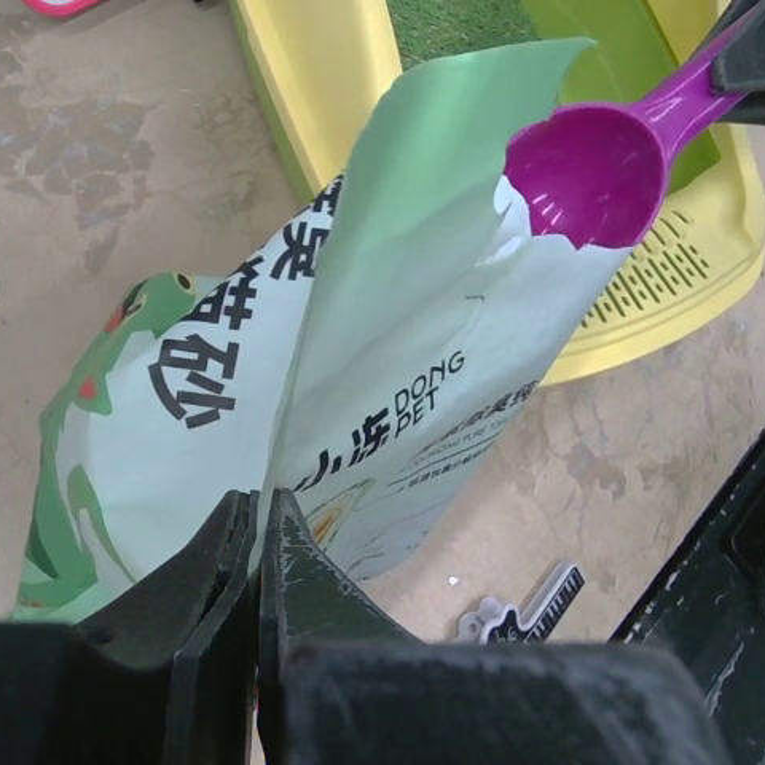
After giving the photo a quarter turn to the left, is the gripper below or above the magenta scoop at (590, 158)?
below
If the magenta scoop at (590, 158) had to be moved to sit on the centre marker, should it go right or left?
left
